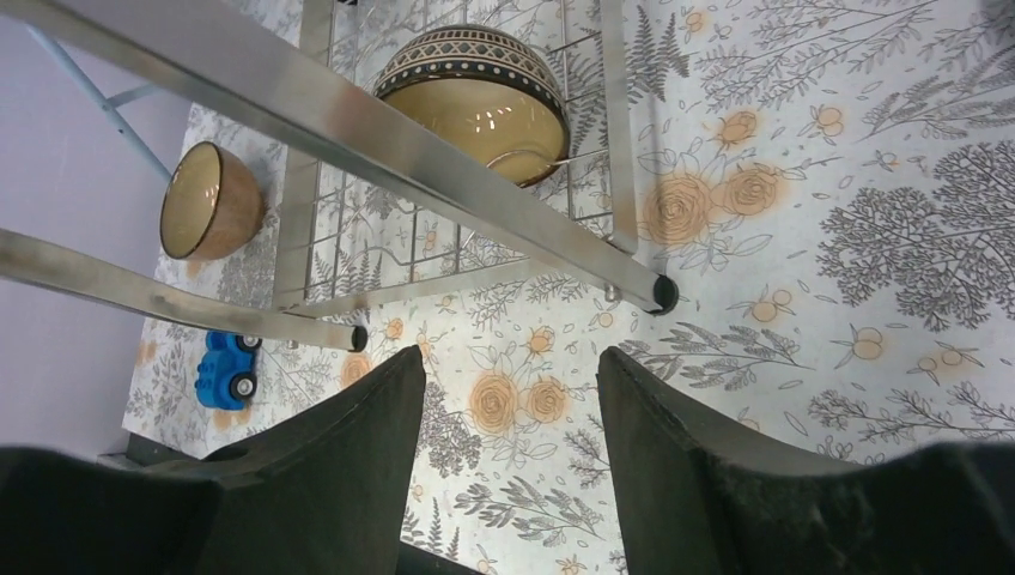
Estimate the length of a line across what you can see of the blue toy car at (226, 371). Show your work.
Physical size ≈ 5.5 cm
Opposite edges: (198, 367), (254, 375)
Apparent size = √((254 - 198)² + (375 - 367)²) = 57 px
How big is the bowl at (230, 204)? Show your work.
Physical size ≈ 11.5 cm
Opposite edges: (187, 258), (238, 158)
Apparent size = √((238 - 187)² + (258 - 158)²) = 112 px
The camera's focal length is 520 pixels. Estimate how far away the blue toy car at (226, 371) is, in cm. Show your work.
Depth = focal length × physical size / apparent size = 520 × 5.5 / 57 = 50.2 cm
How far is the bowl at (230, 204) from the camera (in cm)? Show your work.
Depth = focal length × physical size / apparent size = 520 × 11.5 / 112 = 53.4 cm
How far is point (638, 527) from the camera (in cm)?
10.2
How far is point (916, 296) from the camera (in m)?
0.232
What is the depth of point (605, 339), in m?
0.315
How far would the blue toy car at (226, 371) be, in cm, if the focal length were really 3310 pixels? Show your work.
Depth = focal length × physical size / apparent size = 3310 × 5.5 / 57 = 319.4 cm
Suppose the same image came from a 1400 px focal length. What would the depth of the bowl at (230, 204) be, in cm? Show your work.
Depth = focal length × physical size / apparent size = 1400 × 11.5 / 112 = 143.8 cm
